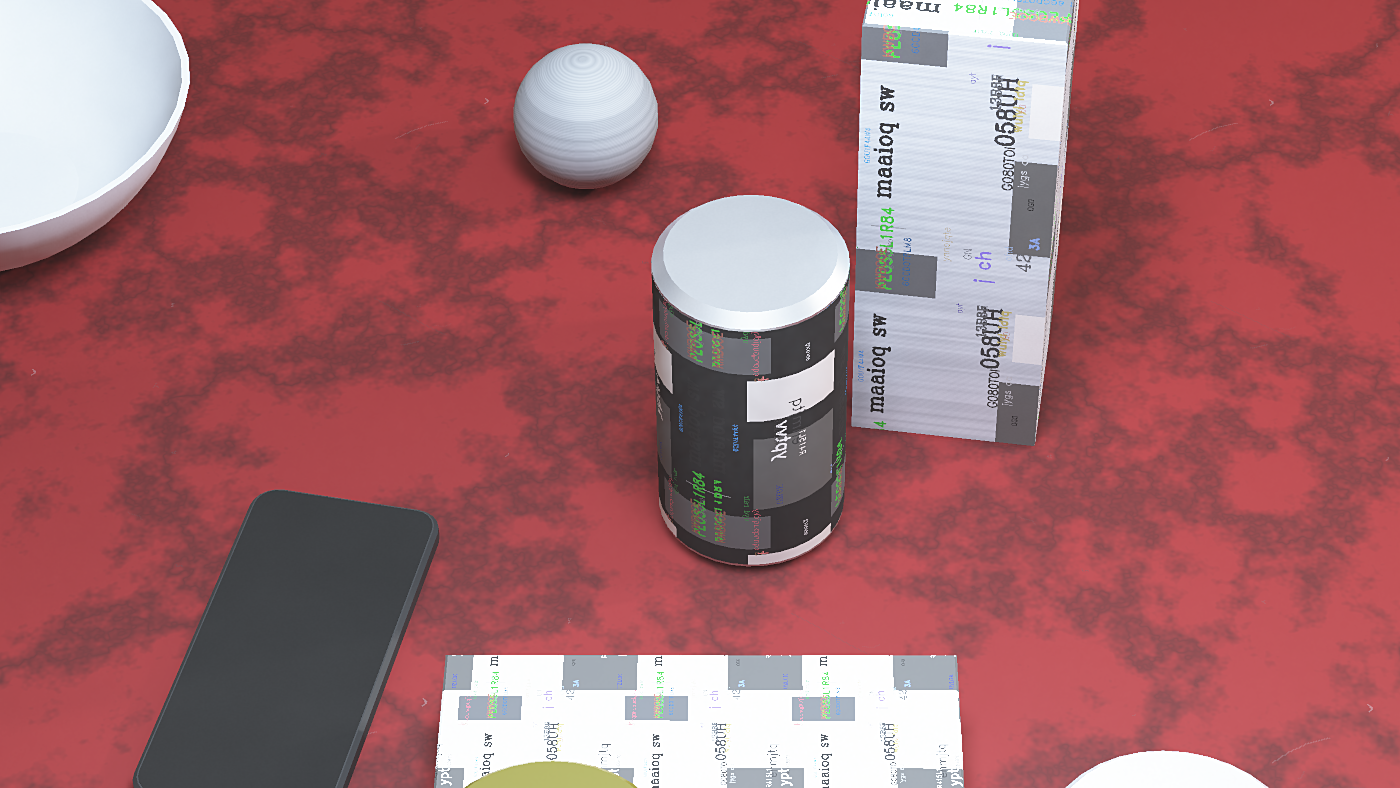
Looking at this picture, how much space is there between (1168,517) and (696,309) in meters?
0.206

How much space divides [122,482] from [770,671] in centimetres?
26.5

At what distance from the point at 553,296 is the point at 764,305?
0.199m

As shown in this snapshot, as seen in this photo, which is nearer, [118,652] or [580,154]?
[118,652]

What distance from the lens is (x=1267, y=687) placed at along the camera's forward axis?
1.110 m

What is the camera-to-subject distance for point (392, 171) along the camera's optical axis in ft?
4.287

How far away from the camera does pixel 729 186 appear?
51.08 inches

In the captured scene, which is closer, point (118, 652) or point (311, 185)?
point (118, 652)

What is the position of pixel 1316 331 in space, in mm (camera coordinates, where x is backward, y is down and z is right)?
(-1234, -23, 232)

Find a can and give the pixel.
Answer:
[751, 378]

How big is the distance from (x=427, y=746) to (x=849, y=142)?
344 mm

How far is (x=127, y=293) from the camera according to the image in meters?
1.258

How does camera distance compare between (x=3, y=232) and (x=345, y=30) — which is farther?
(x=345, y=30)

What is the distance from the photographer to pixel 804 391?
109.4 centimetres

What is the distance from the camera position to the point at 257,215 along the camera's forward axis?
4.229 feet

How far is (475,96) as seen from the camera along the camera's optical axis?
1.339 meters

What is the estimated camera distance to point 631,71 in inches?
50.02

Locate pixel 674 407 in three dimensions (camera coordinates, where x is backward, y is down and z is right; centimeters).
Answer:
(-111.0, 0.5, -0.9)
